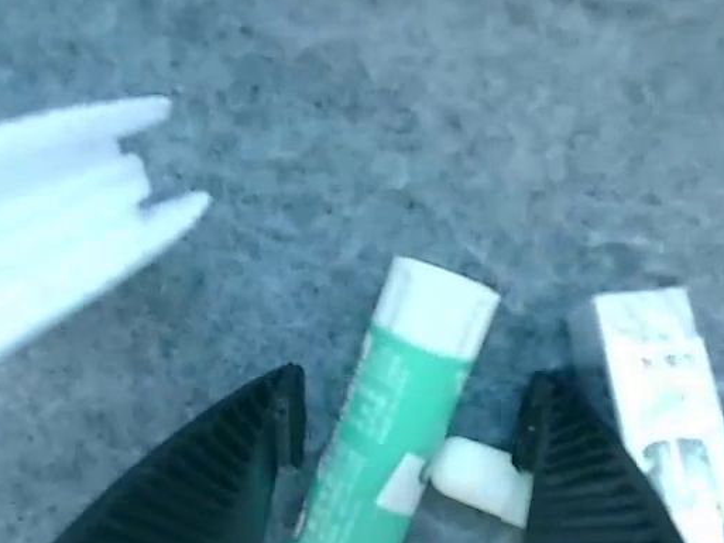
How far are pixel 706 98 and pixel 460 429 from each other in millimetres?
73

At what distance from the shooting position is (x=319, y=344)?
12.3 centimetres

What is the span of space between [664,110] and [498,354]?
0.051m

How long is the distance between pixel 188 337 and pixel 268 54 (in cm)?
5.7

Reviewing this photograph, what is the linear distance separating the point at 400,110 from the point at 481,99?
0.048 ft

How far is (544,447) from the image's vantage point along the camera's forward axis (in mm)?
101

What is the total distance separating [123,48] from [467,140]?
6.9 centimetres

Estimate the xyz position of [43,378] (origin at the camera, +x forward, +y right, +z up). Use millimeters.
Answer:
(131, -66, -22)

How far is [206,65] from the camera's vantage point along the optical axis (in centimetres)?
12.0

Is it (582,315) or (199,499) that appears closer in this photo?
(199,499)

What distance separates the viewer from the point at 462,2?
11.3 centimetres

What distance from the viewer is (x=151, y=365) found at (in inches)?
5.04

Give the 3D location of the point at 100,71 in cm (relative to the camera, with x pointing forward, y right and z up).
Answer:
(12.5, -5.1, 4.0)

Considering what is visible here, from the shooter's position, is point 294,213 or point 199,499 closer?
point 199,499

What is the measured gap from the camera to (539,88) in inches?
4.42

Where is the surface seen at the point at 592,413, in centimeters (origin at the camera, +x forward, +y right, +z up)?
(11.1, 4.0, -2.5)

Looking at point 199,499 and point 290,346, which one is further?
point 290,346

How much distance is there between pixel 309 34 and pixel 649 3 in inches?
2.32

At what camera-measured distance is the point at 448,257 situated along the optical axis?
4.62 inches

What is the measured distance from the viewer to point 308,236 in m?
0.121

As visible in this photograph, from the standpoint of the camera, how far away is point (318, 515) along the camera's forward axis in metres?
0.117
